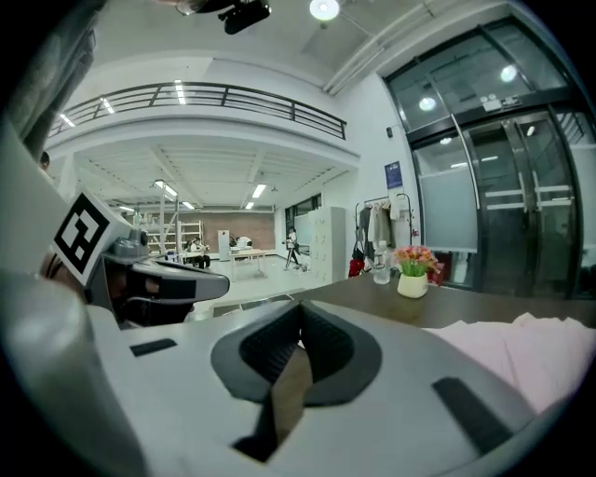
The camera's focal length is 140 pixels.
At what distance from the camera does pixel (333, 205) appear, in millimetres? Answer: ~3498 millimetres
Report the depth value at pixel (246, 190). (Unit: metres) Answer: ~4.564 metres
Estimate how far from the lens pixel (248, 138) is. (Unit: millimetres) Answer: ~1697 millimetres
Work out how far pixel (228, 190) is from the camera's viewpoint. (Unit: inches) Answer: ~173.9 inches
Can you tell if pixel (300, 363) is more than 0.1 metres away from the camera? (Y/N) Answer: Y
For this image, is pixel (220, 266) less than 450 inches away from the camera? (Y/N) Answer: Y
